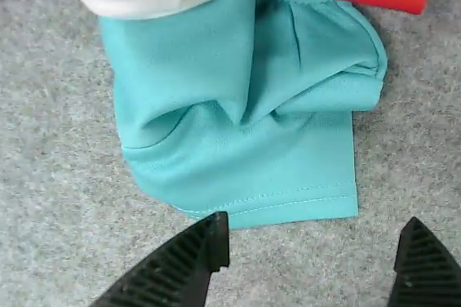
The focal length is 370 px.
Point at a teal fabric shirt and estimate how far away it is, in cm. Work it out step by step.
Position in the image: (239, 88)
Edges: (117, 120), (379, 92)
Size in pixels = √((379 - 117)² + (120 - 92)²) = 263 px
Actual size ≈ 10.7 cm
Distance from the camera = focal length · actual size / size in pixels = 370 · 10.7 / 263 = 15.1 cm
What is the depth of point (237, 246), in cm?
19.8
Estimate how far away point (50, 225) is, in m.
0.201
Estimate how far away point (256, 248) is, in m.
0.198
